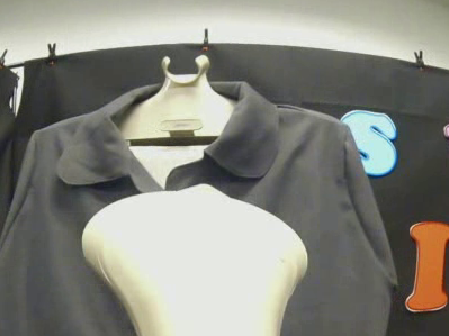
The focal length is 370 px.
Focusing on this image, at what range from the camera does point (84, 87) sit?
4.175 feet

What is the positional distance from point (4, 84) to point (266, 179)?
51.79 inches

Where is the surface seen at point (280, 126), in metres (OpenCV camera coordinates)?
(0.067, -0.060, 0.442)

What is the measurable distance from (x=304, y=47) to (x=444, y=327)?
123.3cm

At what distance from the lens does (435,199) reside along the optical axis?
1.079 m

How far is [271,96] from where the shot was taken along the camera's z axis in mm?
1208

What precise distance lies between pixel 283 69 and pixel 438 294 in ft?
3.308

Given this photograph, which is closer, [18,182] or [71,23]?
[18,182]

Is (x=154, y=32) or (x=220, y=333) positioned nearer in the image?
(x=220, y=333)

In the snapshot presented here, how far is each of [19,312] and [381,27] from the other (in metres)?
2.227

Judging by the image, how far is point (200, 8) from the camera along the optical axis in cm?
182.1

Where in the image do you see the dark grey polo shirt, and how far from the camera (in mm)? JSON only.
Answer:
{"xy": [53, 307], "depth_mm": 329}

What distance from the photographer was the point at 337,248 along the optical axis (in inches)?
14.50

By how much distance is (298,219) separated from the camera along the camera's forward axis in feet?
1.254

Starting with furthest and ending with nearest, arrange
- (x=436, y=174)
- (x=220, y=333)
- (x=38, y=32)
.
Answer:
1. (x=38, y=32)
2. (x=436, y=174)
3. (x=220, y=333)

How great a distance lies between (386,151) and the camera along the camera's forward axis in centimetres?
113.1

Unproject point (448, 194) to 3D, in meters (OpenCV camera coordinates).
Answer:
(0.752, 0.060, 1.085)

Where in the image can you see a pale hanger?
(182, 110)

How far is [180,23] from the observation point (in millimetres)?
1765
